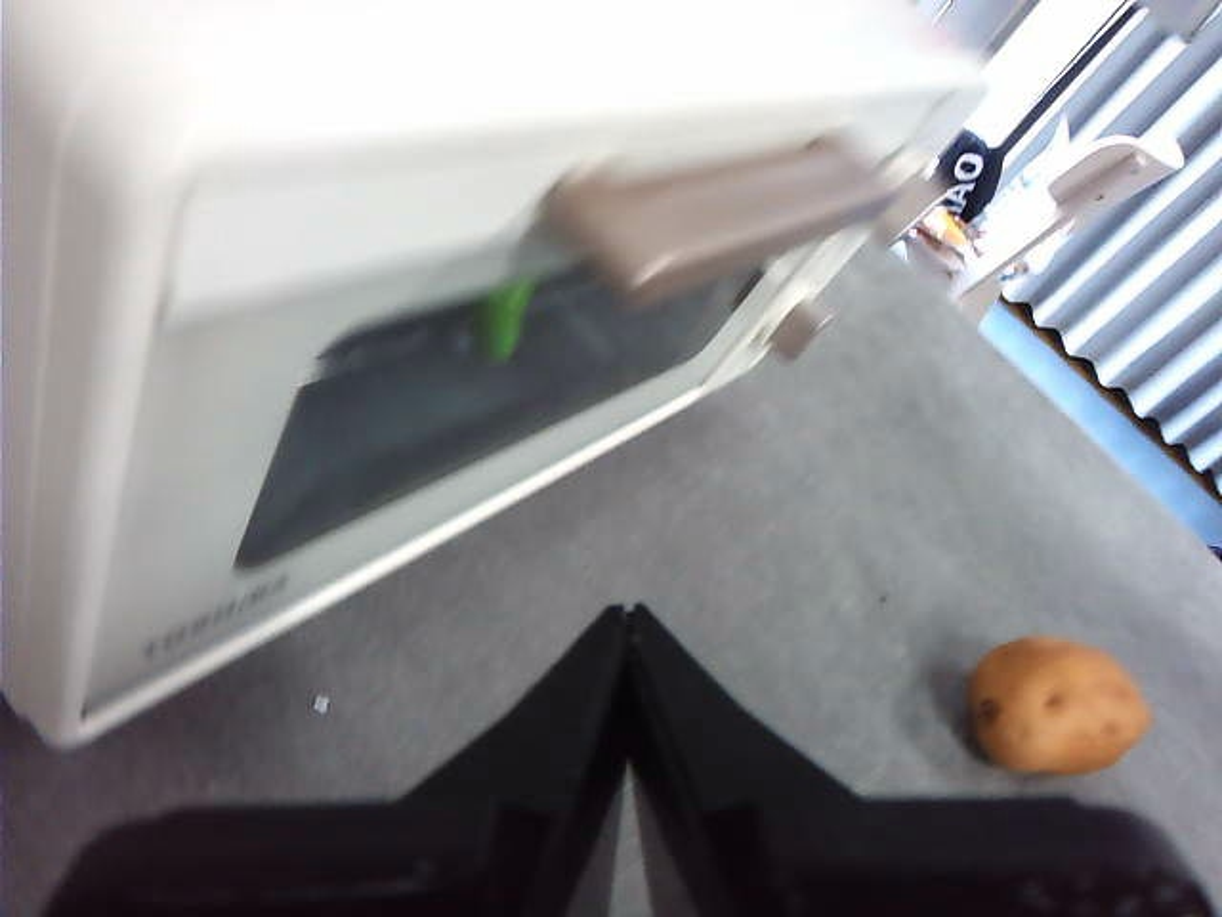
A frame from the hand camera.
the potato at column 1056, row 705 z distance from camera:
39 centimetres
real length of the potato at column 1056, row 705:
9 centimetres
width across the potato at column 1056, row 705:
6 centimetres
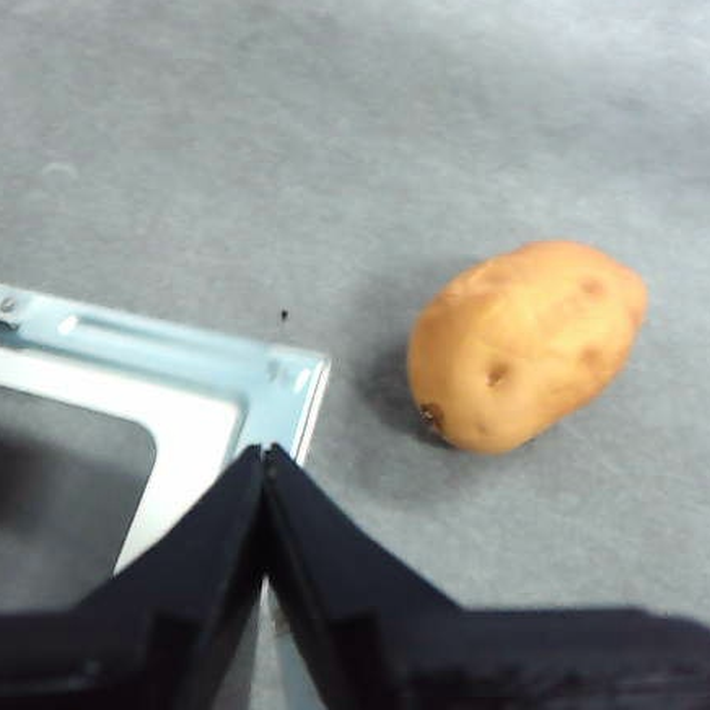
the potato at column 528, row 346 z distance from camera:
24 centimetres
